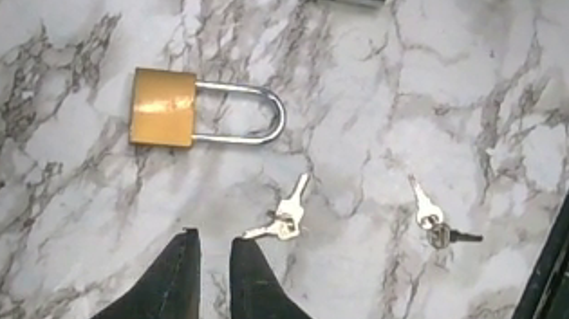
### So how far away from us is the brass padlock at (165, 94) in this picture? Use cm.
51.5 cm

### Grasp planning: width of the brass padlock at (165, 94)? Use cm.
4.7 cm

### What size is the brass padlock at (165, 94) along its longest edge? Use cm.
11.5 cm

